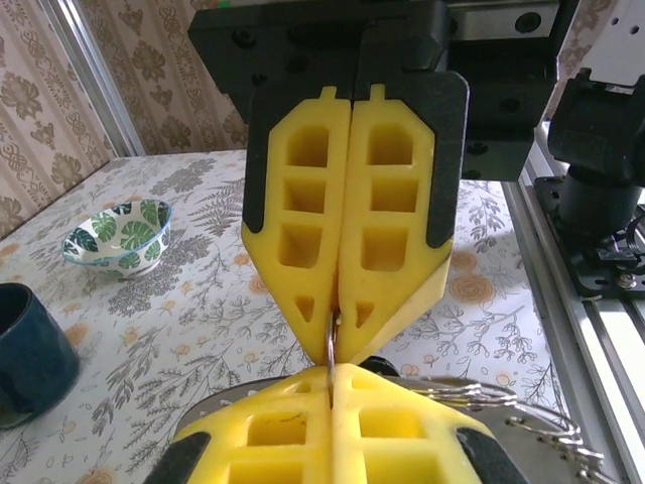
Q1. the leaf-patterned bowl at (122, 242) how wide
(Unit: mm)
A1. 118 mm or so.

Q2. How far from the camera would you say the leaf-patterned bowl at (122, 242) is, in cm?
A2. About 48.7 cm.

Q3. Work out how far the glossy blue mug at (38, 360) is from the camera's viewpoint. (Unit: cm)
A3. It's roughly 30.6 cm from the lens.

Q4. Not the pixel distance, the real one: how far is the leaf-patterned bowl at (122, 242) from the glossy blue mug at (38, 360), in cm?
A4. I'd say 20.6 cm.

